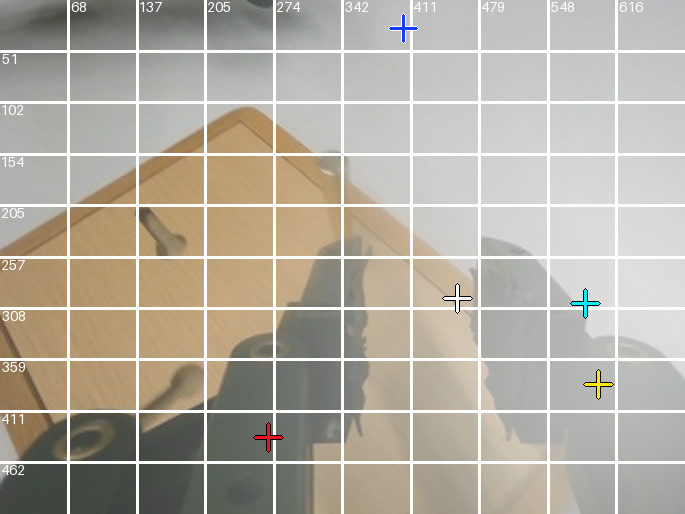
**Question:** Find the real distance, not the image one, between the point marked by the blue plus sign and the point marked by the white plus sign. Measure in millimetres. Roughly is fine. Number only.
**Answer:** 163

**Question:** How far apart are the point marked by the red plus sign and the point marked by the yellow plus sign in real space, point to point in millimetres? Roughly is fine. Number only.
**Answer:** 44

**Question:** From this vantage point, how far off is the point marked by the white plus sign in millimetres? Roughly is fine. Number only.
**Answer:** 153

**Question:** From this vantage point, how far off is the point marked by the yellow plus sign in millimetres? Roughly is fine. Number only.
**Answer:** 62

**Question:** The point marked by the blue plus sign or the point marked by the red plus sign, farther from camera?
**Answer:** point marked by the blue plus sign

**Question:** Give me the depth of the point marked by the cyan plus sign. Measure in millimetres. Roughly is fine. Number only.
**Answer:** 149

